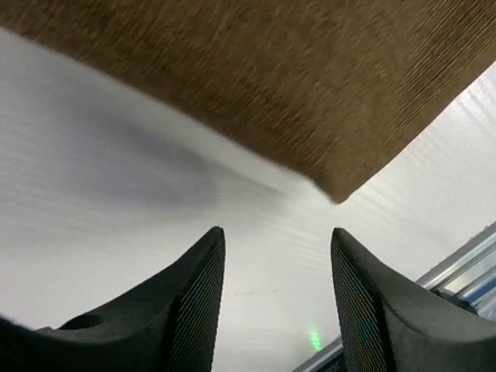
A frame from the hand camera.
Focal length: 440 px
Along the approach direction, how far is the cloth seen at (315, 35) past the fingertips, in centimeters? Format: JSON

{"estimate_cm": 1.8}

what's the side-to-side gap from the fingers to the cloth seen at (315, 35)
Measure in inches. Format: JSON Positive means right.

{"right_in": 0.4}

